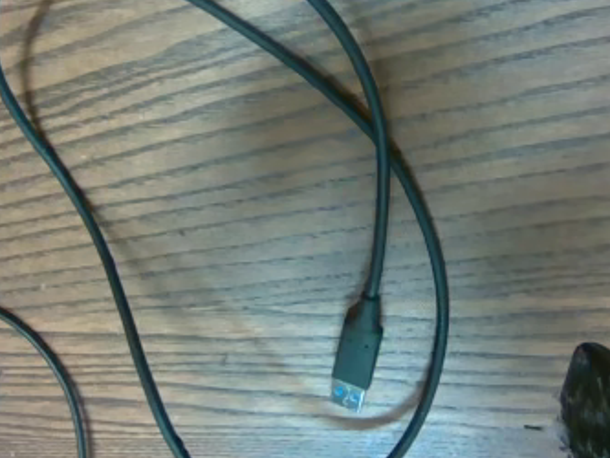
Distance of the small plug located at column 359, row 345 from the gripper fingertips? Around 12.6 cm to the small plug located at column 359, row 345.
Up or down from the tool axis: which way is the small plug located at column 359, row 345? To aim directly at the small plug located at column 359, row 345, the end effector must shift, in its own frame, down.
